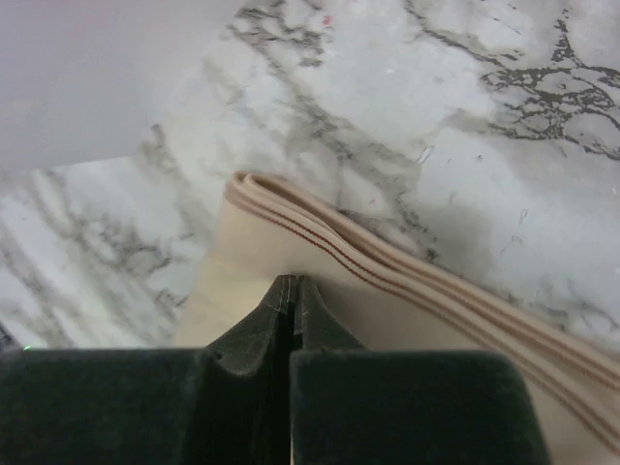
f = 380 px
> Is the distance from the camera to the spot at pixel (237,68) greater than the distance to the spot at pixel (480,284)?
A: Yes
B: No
A: Yes
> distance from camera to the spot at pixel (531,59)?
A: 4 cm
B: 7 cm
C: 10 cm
C: 10 cm
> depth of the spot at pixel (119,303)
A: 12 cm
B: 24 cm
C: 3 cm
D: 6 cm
B: 24 cm
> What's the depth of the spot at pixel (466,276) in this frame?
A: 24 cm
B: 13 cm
B: 13 cm
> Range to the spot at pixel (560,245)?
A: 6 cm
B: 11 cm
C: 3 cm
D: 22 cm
B: 11 cm
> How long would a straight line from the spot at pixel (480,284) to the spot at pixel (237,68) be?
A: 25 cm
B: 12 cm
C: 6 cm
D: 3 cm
B: 12 cm
